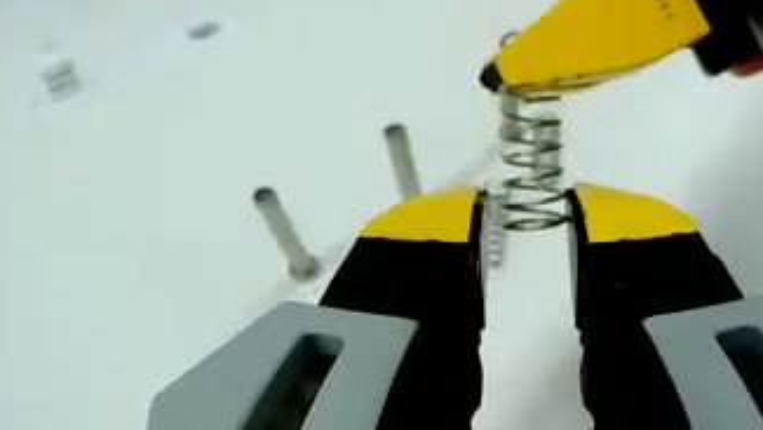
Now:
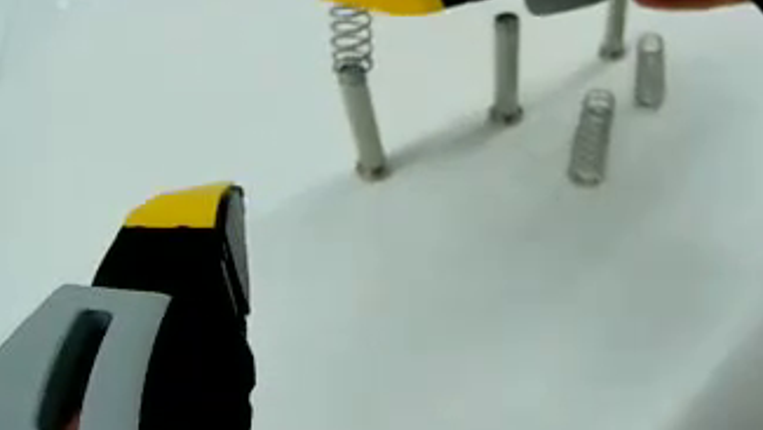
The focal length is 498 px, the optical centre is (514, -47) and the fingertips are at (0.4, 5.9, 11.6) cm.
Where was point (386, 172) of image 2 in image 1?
[315, 271]
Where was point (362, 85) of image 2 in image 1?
[277, 206]
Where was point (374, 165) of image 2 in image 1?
[304, 267]
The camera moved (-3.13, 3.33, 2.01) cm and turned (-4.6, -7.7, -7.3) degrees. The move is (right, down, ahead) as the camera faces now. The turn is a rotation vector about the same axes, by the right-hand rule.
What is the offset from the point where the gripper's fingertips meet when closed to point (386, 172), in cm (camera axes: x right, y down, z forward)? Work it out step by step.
Match in image 1: (315, 271)
Lens distortion: too large to triangulate
Depth by eye ≈ 20.4 cm
Right of the camera ≈ -5.8 cm
Down from the camera ≈ 9.9 cm
Offset = (right, down, depth) - fingertips = (-5.8, 9.9, 20.4) - (0.4, 5.9, 11.6) = (-6.2, 4.0, 8.8) cm
Between the fingers? no
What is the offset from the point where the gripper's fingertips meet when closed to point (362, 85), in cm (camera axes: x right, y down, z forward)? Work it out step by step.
Match in image 1: (277, 206)
Lens distortion: too large to triangulate
Depth by eye ≈ 18.0 cm
Right of the camera ≈ -5.8 cm
Down from the camera ≈ 5.1 cm
Offset = (right, down, depth) - fingertips = (-5.8, 5.1, 18.0) - (0.4, 5.9, 11.6) = (-6.2, -0.8, 6.4) cm
Between the fingers? no
